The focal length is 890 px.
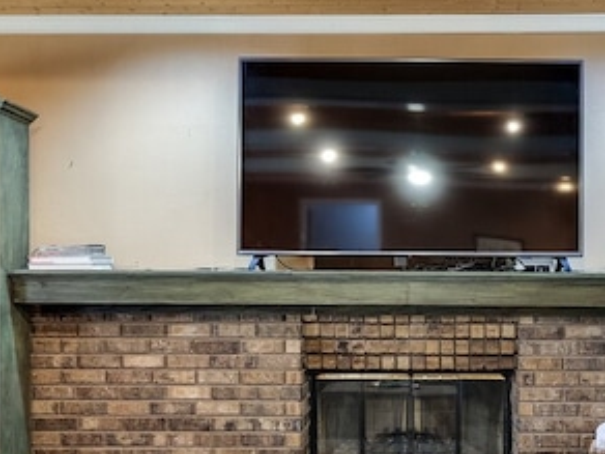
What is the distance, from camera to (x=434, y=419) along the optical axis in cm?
424

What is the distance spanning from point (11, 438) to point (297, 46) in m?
2.20

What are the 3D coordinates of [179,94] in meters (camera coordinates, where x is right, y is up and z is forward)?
(-0.57, 0.62, 4.34)

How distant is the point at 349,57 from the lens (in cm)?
418

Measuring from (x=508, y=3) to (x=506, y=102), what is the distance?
43 centimetres

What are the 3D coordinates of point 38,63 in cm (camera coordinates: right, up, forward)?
(-124, 77, 443)

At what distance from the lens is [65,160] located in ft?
14.3

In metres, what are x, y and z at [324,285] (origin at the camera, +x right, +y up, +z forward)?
(0.10, -0.26, 3.92)

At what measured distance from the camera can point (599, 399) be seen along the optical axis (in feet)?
12.9

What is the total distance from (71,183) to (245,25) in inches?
43.6

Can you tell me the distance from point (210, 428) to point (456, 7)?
87.6 inches

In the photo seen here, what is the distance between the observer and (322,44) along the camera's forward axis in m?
4.30

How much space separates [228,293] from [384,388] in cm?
90

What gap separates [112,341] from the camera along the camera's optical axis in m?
4.21

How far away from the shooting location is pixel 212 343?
4.15 m

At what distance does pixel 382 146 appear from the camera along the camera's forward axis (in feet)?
13.3

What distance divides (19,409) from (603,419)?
8.69 feet

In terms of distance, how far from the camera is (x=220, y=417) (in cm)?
412
